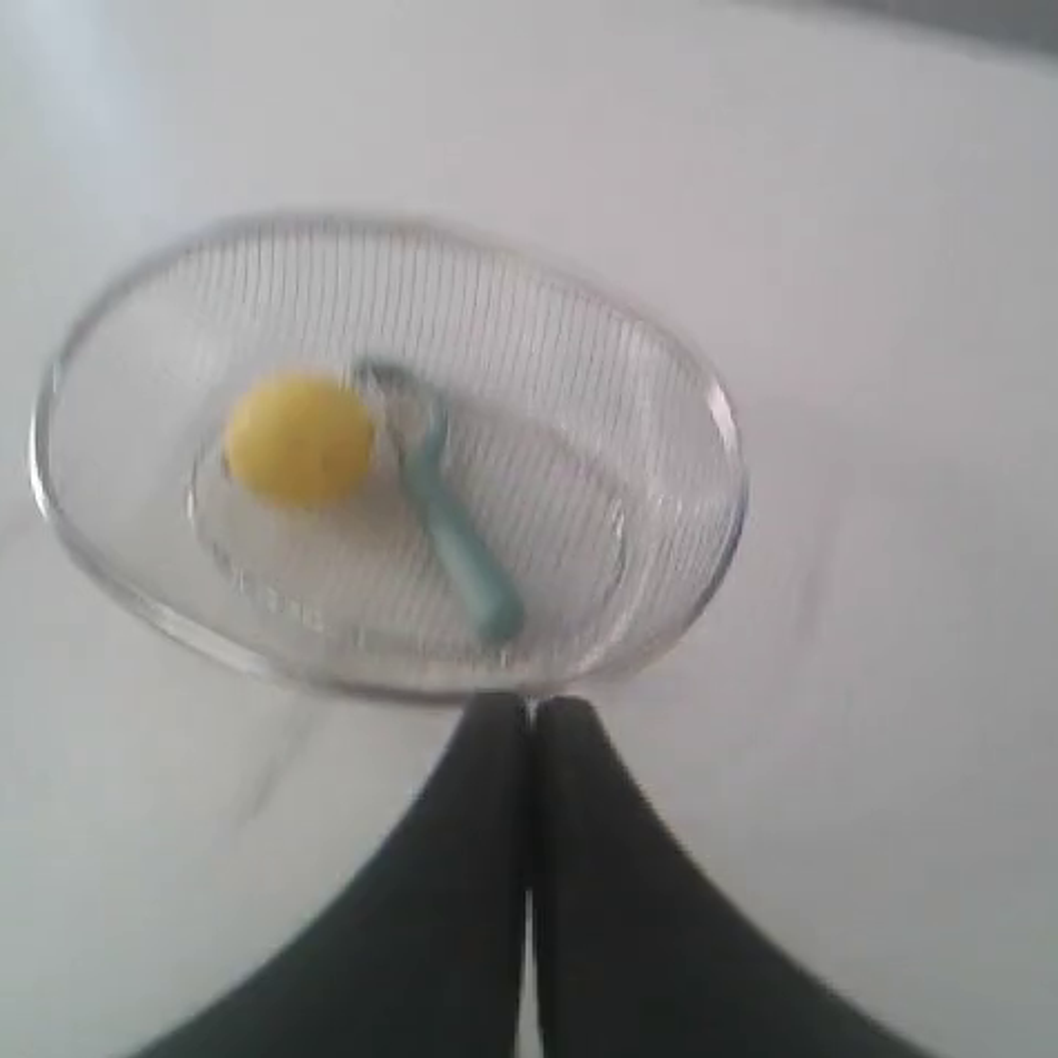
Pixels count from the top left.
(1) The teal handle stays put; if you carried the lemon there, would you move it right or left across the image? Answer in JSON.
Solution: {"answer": "right"}
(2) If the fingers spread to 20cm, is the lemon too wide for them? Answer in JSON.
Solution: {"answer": false}
